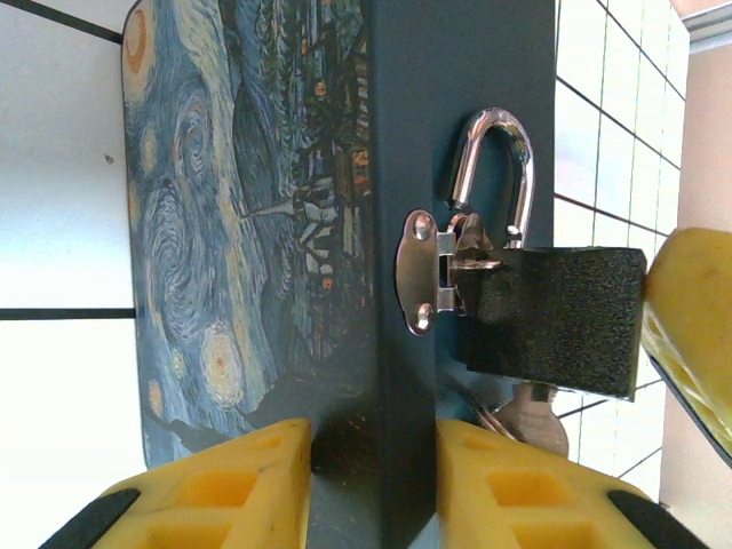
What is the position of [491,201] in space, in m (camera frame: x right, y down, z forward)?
(0.031, -0.018, 0.110)

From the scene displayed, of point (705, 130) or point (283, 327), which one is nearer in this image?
point (283, 327)

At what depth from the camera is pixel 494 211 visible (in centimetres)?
11.2

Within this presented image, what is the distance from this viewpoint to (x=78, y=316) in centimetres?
15.8

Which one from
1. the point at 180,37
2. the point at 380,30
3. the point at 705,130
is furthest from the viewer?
the point at 705,130

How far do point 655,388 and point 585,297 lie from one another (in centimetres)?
65.7

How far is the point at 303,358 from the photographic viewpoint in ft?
0.31

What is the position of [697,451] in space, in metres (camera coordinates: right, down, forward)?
(0.484, 0.253, 0.650)

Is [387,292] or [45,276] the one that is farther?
[45,276]

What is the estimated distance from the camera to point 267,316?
10.5 cm

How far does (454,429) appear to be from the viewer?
8.3 centimetres

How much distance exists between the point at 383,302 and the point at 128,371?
13.5 cm

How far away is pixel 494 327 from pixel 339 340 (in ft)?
0.12

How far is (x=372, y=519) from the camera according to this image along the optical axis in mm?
80

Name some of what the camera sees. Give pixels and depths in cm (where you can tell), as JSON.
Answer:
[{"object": "blue starry-night box", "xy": [252, 229], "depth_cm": 10.8}, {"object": "key", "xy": [538, 418]}, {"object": "padlock", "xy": [557, 324], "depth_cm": 9.1}, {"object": "silvery shackle", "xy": [525, 183], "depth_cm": 11.2}]

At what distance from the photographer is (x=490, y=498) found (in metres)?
0.06

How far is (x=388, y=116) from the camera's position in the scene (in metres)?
0.08

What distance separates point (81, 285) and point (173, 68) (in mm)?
82
